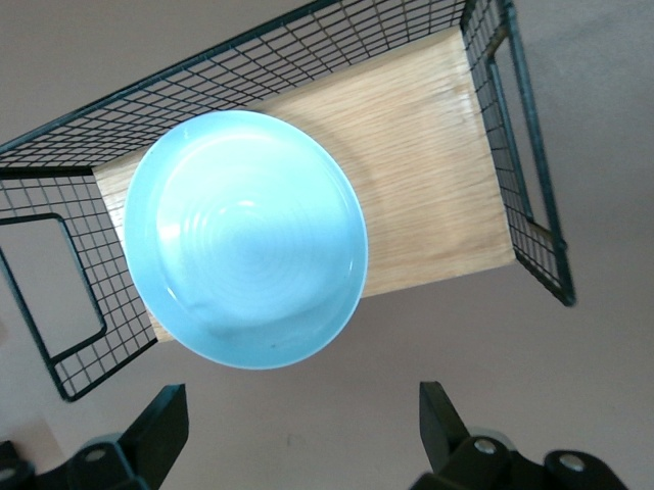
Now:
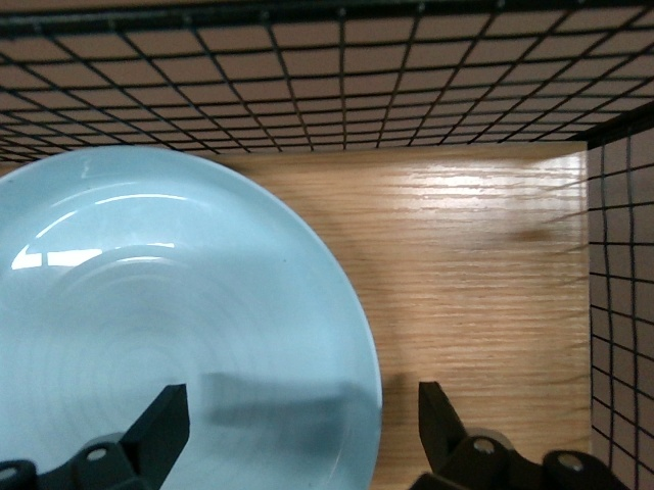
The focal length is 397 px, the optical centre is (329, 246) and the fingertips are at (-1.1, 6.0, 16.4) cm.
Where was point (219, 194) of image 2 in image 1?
[256, 128]
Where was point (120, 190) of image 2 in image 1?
[206, 140]
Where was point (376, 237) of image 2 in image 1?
[344, 126]
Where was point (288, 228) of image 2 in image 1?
[295, 137]
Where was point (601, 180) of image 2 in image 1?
[471, 46]
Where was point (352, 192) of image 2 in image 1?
[324, 104]
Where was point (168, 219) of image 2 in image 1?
[233, 149]
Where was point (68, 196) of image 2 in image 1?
[181, 151]
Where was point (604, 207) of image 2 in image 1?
[477, 62]
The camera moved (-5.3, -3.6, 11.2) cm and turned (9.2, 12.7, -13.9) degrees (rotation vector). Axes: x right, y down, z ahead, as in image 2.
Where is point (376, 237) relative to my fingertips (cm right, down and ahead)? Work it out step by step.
In image 1: (344, 126)
Lens distortion: small
Corrected for the turn = (344, 126) rotated by (-9.2, -12.7, 13.9) degrees = (277, 188)
Shift in x = 277 - 376 = -99 px
Pixels from centre = 277 - 329 = -52 px
Depth = (focal length * move right - pixels from centre * move ahead) / shift = (397 * (-5.3) - (-52) * 11.2) / (-99) = (-2104.1 - (-582.4)) / (-99) = -1521.7 / (-99) = 15.4 cm
Right of the camera = (x - centre x) * depth / focal length = (376 - 329) * 15.4 / 397 = 1.8 cm
Down from the camera = (y - centre y) * depth / focal length = (237 - 246) * 15.4 / 397 = -0.3 cm
Offset = (right, down, depth) - fingertips = (1.8, -0.3, 15.4) - (-1.1, 6.0, 16.4) = (2.9, -6.3, -1.0) cm
Between the fingers? no
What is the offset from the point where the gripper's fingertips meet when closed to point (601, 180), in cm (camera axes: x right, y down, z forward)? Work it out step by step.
In image 1: (471, 46)
Lens distortion: small
Corrected for the turn = (471, 46) rotated by (-9.2, -12.7, 13.9) degrees = (404, 154)
Shift in x = 404 - 601 = -197 px
Pixels from centre = 404 - 329 = 75 px
Depth = (focal length * move right - pixels from centre * move ahead) / shift = (397 * (-5.3) - 75 * 11.2) / (-197) = (-2104.1 - 840) / (-197) = -2944.1 / (-197) = 14.9 cm
Right of the camera = (x - centre x) * depth / focal length = (601 - 329) * 14.9 / 397 = 10.2 cm
Down from the camera = (y - centre y) * depth / focal length = (180 - 246) * 14.9 / 397 = -2.5 cm
Offset = (right, down, depth) - fingertips = (10.2, -2.5, 14.9) - (-1.1, 6.0, 16.4) = (11.3, -8.5, -1.5) cm
Between the fingers? no
